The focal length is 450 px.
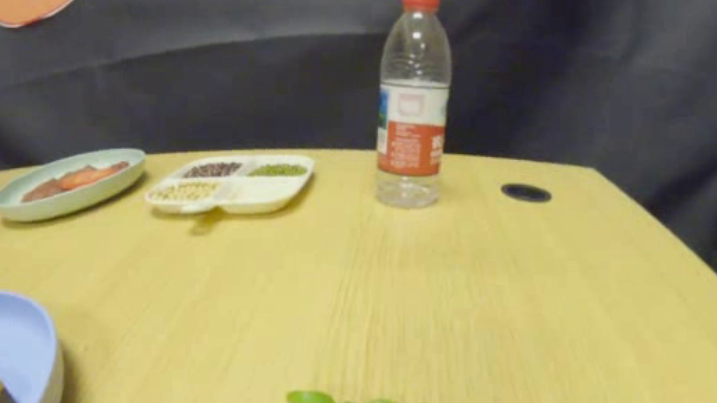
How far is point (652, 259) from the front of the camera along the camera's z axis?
34.0 cm

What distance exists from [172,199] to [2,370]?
27.8cm

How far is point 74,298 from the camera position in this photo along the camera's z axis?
0.30 meters

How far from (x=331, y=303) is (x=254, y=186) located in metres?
0.22

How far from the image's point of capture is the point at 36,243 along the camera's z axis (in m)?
0.40

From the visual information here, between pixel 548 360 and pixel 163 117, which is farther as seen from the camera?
pixel 163 117

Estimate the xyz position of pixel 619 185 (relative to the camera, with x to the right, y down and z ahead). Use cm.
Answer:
(48.9, -5.9, 75.2)

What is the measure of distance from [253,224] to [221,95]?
43.9 centimetres

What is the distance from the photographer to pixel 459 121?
75.0 cm

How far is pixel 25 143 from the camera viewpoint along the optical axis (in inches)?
30.43

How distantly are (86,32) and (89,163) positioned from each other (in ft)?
1.20

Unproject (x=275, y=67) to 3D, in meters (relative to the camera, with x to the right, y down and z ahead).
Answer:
(-0.140, -0.270, 0.731)

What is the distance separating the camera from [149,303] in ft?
0.94

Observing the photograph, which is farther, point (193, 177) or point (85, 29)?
point (85, 29)

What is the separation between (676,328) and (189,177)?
1.680ft

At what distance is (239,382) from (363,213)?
252mm

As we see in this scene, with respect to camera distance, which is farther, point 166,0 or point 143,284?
point 166,0

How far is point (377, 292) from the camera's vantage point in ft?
0.99

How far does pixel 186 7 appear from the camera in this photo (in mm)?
691

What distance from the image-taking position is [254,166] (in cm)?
54.0

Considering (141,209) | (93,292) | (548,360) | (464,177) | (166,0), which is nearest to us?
(548,360)

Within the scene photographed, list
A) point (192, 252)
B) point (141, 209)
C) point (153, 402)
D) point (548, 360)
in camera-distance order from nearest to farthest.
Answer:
point (153, 402) < point (548, 360) < point (192, 252) < point (141, 209)

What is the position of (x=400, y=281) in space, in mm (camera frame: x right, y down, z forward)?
(30, 65, 313)
